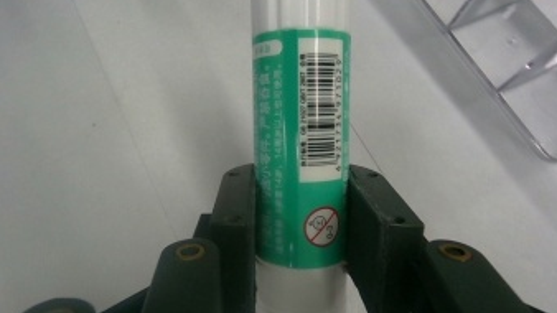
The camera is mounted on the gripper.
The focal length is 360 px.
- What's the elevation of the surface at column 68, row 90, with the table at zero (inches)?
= 0.0
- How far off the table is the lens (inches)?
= 5.9
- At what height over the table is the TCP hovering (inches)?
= 1.6
